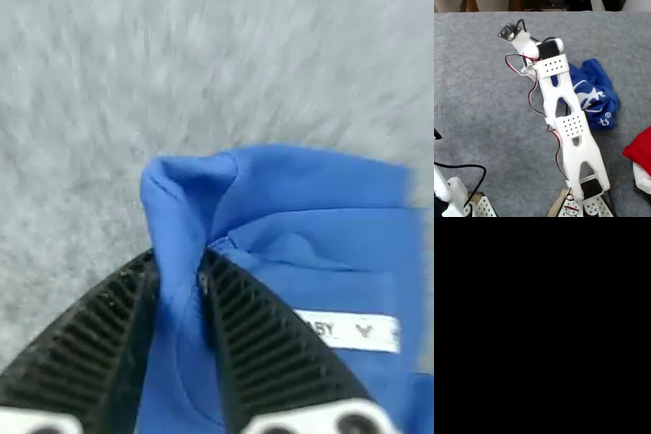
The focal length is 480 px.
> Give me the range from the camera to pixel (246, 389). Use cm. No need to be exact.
Somewhere near 9cm.
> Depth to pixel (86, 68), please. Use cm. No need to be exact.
Close to 17cm.
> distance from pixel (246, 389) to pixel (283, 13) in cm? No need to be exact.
It's about 14cm.
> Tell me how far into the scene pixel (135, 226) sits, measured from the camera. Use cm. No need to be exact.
Pixel (135, 226) sits about 19cm away.
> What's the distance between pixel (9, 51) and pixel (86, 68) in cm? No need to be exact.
The distance is about 3cm.
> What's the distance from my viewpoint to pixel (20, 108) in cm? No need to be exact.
The camera is 17cm from pixel (20, 108).
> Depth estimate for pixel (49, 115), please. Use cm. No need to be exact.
Close to 17cm.
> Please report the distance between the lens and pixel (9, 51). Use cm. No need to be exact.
That's 17cm.
